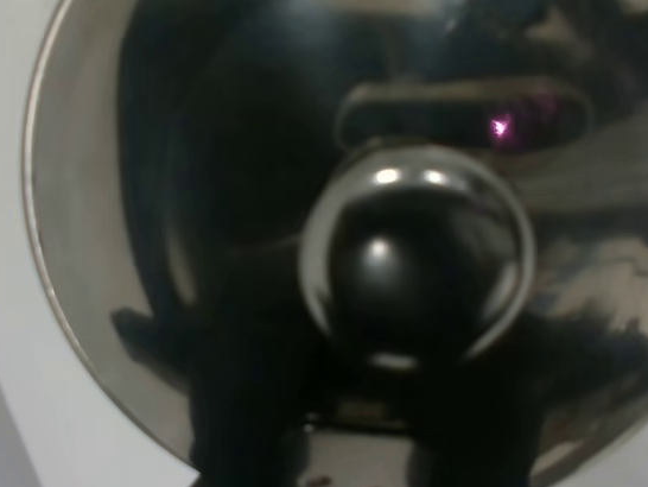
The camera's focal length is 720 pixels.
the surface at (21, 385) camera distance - 0.42 meters
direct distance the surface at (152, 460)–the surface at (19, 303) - 0.11 meters
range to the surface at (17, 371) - 0.42 meters
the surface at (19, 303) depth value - 0.38 meters
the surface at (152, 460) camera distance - 0.37 meters
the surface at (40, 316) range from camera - 0.37 meters
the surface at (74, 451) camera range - 0.41 meters
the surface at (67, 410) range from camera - 0.40 meters
